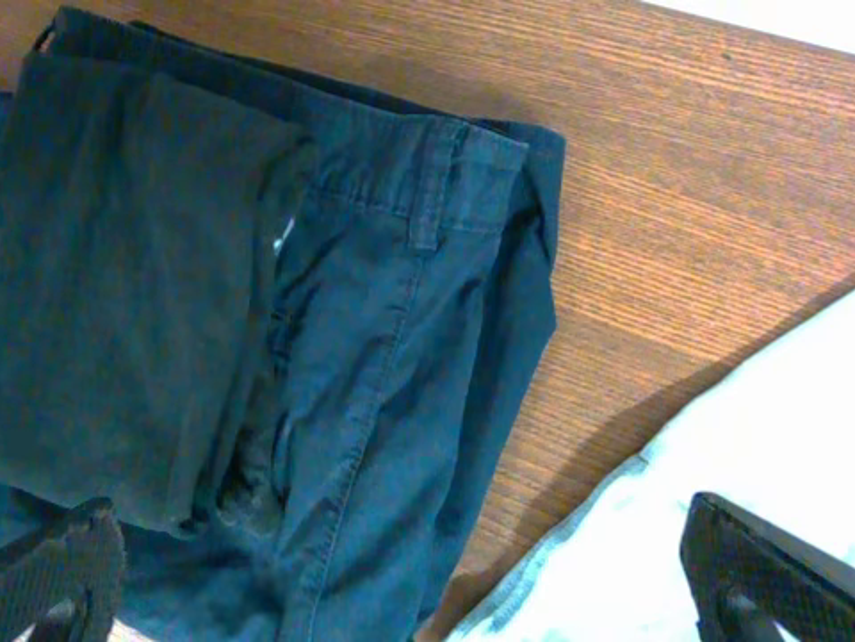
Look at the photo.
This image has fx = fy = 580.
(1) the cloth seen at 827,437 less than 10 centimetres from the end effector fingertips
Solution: No.
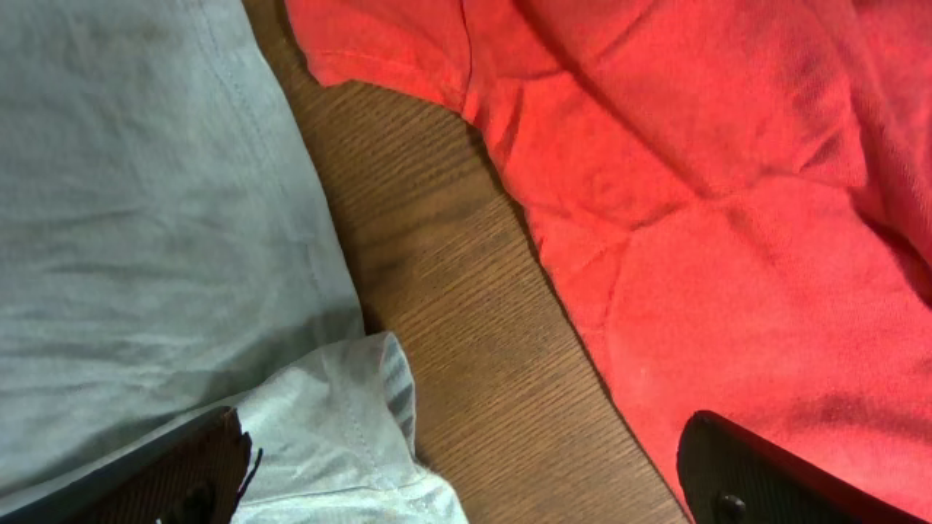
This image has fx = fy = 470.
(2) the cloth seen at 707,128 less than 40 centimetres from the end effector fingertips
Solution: Yes.
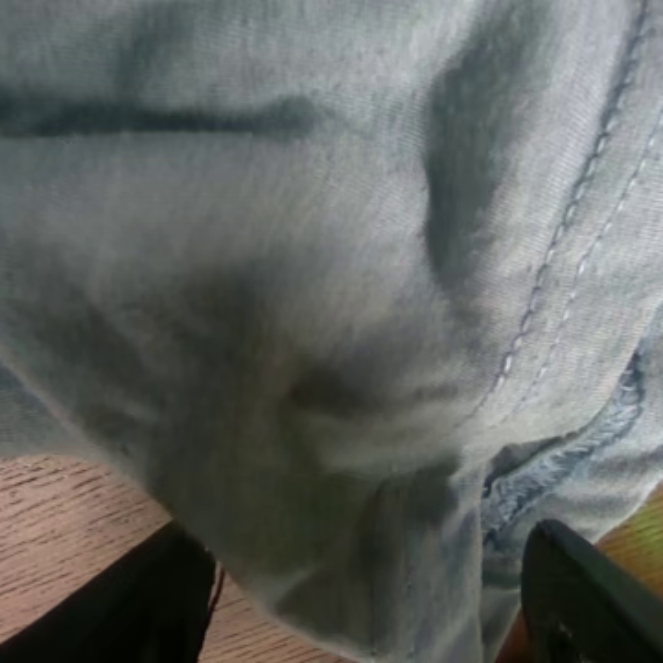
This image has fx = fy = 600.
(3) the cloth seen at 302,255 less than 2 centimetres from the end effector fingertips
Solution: No.
